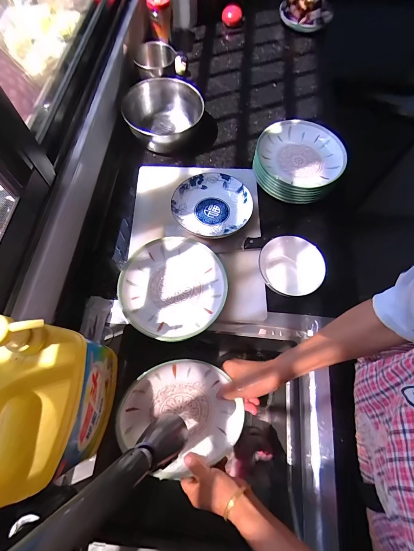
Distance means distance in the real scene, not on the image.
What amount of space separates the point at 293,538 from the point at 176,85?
95.0 cm

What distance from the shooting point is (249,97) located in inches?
33.45

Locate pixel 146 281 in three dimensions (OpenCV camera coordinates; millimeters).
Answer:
(-122, 12, 555)

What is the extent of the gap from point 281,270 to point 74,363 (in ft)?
1.440

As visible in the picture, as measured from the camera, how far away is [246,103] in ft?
2.771

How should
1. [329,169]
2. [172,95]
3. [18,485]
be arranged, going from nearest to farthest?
[18,485], [329,169], [172,95]

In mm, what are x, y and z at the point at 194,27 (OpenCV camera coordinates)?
(-46, -945, 1045)

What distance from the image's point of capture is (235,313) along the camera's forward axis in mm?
566

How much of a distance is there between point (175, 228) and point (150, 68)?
472 mm

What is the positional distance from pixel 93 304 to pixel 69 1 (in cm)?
88.6

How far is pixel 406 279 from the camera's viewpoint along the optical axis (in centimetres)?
35.5

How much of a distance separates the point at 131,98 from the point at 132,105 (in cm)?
1.6

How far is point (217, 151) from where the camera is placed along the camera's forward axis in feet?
2.458

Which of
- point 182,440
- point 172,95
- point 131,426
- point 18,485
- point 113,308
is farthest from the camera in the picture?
point 172,95

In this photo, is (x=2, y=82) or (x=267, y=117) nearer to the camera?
(x=2, y=82)

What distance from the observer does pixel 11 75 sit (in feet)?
1.598

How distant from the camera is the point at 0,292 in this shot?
48.6cm

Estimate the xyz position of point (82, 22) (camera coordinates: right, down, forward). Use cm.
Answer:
(-27.5, -55.9, 60.6)

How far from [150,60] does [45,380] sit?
0.832 m

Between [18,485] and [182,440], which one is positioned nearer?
[18,485]

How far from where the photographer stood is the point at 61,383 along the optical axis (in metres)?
0.309

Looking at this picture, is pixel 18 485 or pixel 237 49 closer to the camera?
pixel 18 485

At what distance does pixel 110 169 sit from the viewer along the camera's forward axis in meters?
0.751
